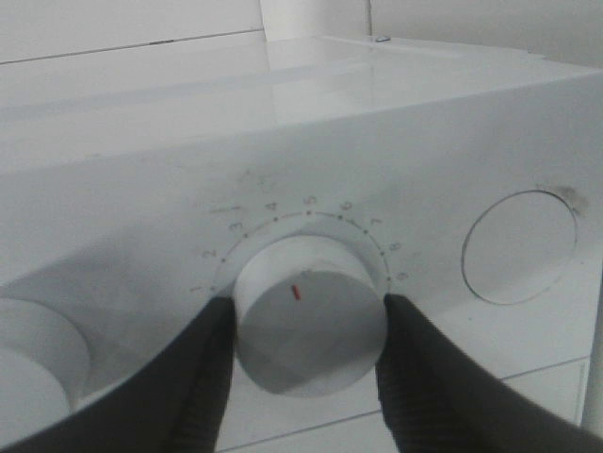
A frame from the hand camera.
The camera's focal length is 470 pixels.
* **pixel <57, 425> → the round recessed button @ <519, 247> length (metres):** 0.12
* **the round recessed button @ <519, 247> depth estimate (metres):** 0.13
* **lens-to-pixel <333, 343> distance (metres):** 0.11
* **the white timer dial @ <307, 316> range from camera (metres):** 0.11
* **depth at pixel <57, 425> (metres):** 0.07
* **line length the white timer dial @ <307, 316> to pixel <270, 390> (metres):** 0.02
